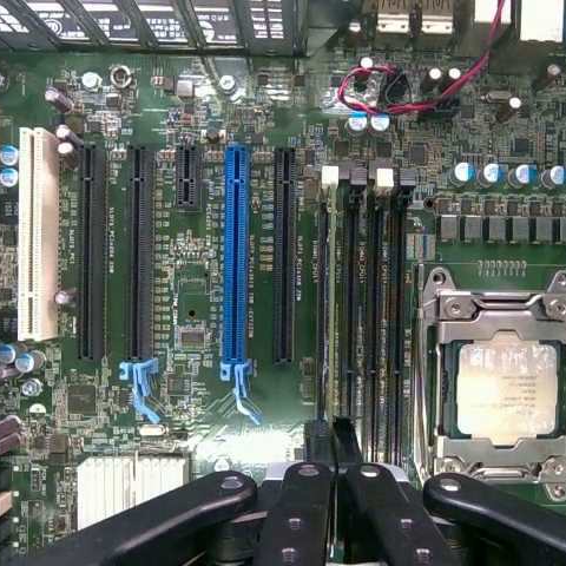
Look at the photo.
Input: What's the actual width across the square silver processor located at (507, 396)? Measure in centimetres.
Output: 4.5 centimetres
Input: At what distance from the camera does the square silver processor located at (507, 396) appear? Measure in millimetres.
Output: 199 millimetres
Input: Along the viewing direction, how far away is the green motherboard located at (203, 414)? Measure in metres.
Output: 0.202 metres
